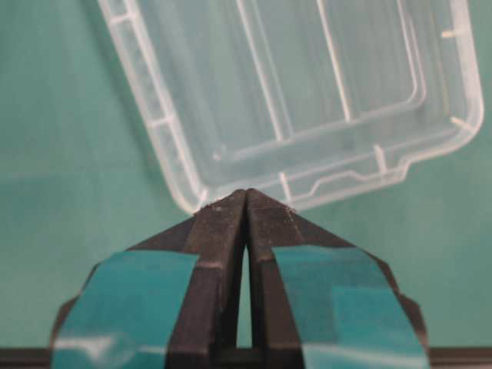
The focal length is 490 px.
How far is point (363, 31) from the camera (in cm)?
28.7
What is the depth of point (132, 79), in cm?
29.0
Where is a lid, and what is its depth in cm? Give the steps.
Position in the image: (308, 103)
Endpoints: (139, 106), (482, 106)
Apparent size = 482 − 139 = 343 px
True size ≈ 21.2 cm
Depth = focal length × true size ÷ apparent size = 490 × 21.2 ÷ 343 = 30.3 cm
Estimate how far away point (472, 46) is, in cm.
29.2
